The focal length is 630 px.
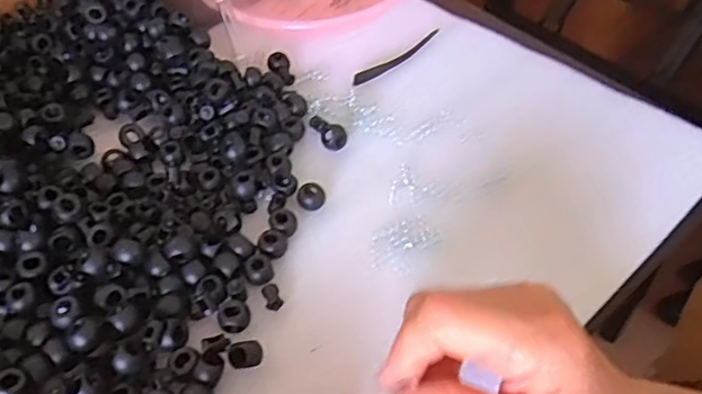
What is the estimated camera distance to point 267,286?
1.162 ft

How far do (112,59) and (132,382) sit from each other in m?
0.25

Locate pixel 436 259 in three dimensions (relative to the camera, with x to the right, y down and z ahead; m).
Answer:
(0.050, 0.036, 0.364)

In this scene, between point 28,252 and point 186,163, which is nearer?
point 28,252

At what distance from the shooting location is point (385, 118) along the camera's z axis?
43.7cm

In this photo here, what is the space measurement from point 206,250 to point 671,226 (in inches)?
10.79

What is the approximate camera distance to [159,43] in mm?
459

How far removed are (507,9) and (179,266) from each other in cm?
67.5

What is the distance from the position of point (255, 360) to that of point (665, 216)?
25.4 cm

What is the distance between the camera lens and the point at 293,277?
0.36m

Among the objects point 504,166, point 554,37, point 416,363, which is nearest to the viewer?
point 416,363

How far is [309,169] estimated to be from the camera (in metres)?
0.41

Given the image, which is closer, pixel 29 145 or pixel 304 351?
pixel 304 351

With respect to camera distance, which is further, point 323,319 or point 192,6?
point 192,6

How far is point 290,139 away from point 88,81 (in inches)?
6.39

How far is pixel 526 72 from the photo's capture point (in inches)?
17.61

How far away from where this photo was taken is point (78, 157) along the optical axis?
1.388 feet

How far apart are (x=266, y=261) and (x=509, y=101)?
204 millimetres

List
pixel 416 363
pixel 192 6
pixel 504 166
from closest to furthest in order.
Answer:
pixel 416 363 < pixel 504 166 < pixel 192 6

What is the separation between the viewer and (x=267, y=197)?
39.7 cm

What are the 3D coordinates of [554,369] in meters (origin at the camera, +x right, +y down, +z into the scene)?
(0.077, 0.065, 0.236)

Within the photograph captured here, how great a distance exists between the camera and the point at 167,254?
356 mm

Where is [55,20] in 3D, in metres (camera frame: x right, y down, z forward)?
(-0.228, -0.136, 0.488)
